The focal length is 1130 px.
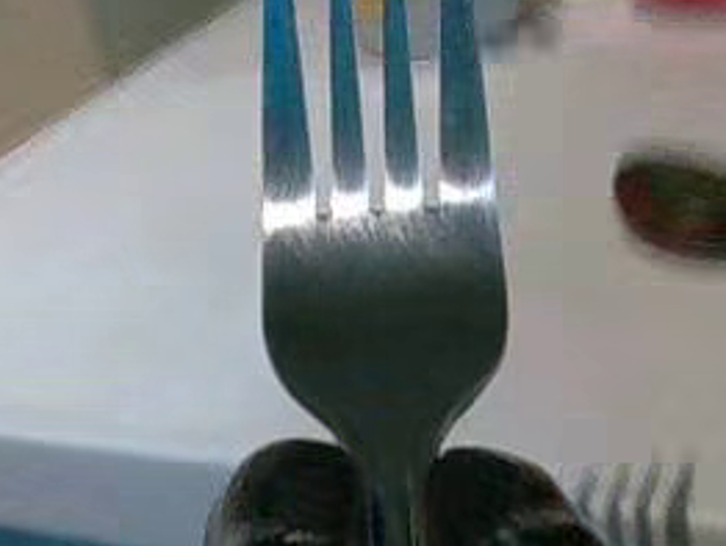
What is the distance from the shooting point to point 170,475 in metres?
0.249

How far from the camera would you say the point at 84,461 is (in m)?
0.261

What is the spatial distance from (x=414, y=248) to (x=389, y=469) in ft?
0.086

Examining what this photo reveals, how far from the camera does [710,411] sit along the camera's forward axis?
0.226 m

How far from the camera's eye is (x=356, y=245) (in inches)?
4.73

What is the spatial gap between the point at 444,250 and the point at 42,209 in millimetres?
331

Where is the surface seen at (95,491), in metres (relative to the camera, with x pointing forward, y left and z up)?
(0.265, 0.065, -0.053)

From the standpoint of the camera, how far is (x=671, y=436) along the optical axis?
0.221 meters

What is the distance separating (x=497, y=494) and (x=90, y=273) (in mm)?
293

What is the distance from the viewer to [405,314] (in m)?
0.116

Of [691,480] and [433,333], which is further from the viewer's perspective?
[691,480]

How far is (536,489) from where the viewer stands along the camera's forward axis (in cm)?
8.6

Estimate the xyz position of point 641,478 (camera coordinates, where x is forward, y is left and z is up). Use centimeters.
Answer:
(21.2, -5.2, -3.9)

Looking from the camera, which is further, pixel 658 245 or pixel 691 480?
pixel 658 245

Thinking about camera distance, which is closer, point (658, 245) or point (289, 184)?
point (289, 184)

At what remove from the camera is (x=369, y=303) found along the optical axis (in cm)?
11.6

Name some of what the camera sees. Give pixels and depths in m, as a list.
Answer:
- spoon (705, 206): 0.294 m

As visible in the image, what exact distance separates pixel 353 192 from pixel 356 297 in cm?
1.3
